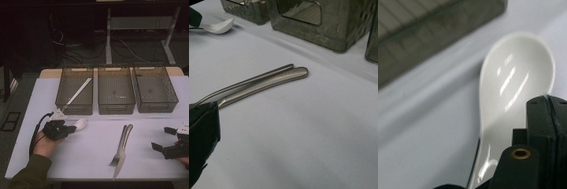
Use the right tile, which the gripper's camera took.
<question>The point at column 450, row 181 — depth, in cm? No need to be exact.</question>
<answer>13 centimetres</answer>
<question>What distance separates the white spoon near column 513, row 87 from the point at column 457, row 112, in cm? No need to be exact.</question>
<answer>4 centimetres</answer>
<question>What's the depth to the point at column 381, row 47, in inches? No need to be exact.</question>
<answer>5 inches</answer>
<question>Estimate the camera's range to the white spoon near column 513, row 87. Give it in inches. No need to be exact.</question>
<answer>6 inches</answer>
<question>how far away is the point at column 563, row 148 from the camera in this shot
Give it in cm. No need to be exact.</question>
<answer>7 centimetres</answer>
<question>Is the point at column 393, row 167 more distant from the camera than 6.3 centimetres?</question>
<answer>yes</answer>
